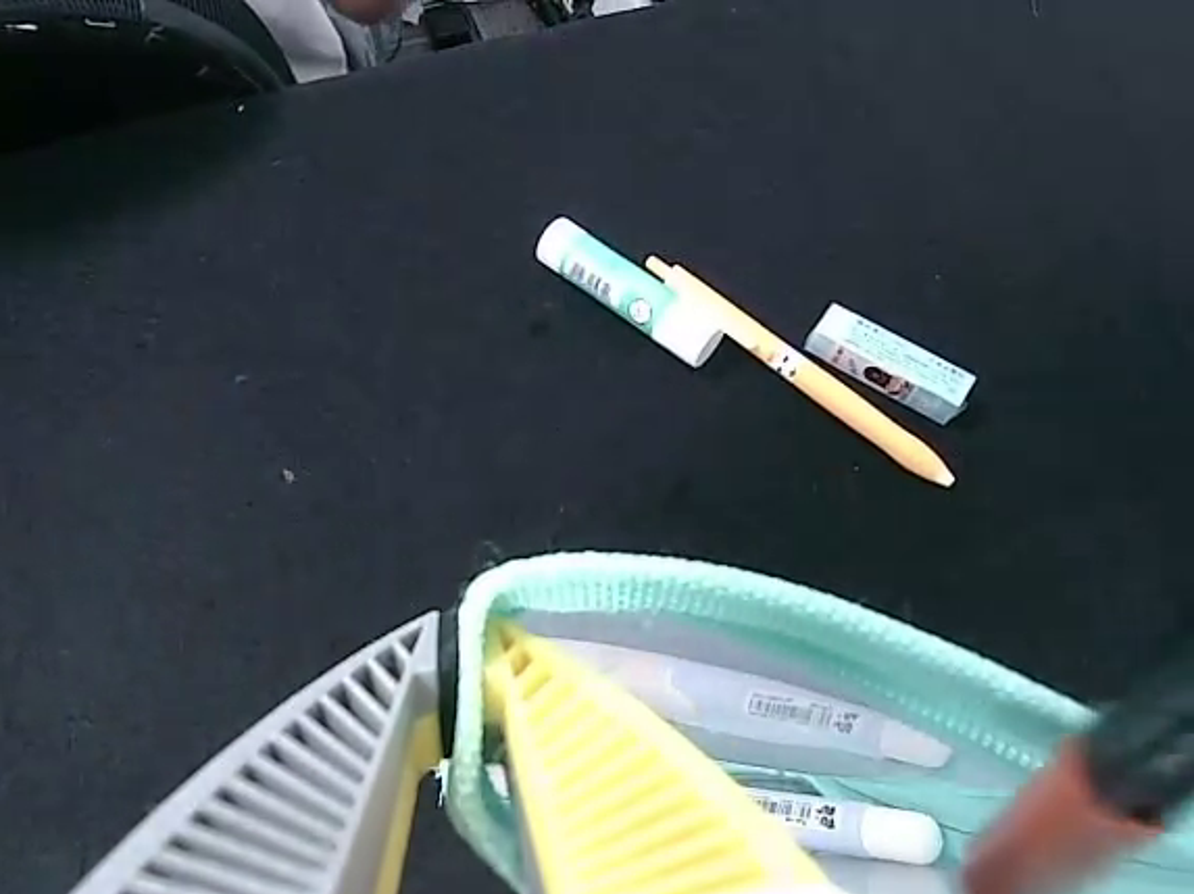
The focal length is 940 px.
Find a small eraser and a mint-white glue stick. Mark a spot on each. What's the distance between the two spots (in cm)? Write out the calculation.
Small eraser: pixel (886, 361), depth ~ 29.7 cm
Mint-white glue stick: pixel (630, 292), depth ~ 30.1 cm
Offset across the image ~ 8.3 cm
Depth offset = 30.1 - 29.7 = 0.4 cm
Total distance = sqrt(offset across the image**2 + depth offset**2) = sqrt(8.3**2 + 0.4**2) = 8.3 cm
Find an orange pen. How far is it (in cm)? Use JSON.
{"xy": [803, 380], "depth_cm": 29.9}
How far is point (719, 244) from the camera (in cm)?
31.2
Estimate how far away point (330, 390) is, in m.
0.301
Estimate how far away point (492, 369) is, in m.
0.302
